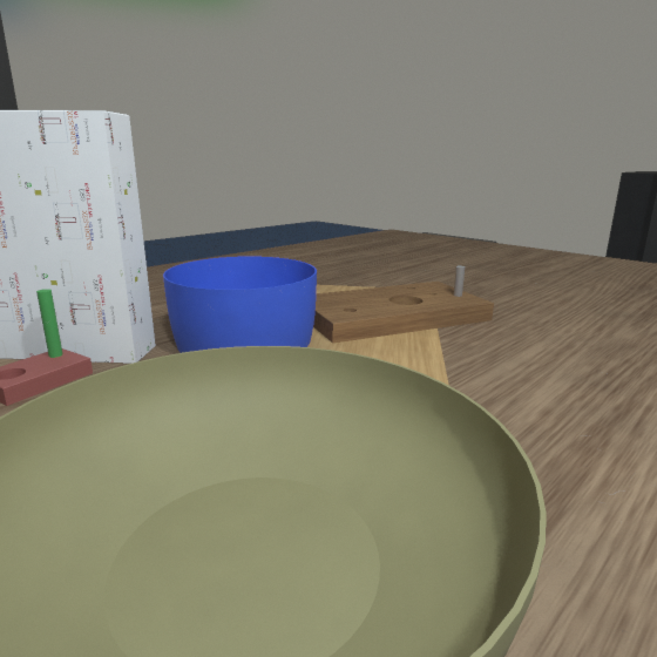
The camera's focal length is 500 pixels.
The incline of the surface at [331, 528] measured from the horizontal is 0 deg.
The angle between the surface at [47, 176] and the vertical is 0 deg.
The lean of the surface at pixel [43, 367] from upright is 88 deg.
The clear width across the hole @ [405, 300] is 3.8 cm.
